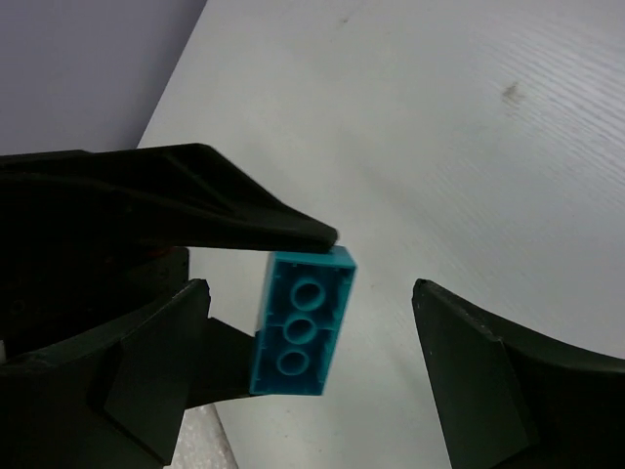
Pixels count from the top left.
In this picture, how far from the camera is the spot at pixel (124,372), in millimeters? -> That's 84 millimeters.
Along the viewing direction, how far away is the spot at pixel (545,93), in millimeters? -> It's 255 millimeters away.
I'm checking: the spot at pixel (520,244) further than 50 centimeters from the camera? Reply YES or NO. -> NO
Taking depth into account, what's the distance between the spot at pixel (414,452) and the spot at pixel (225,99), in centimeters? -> 45.0 centimeters
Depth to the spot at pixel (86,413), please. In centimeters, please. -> Somewhere near 7.1 centimeters.
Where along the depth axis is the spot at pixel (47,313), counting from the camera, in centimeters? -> The camera is 13.8 centimeters from the spot at pixel (47,313).
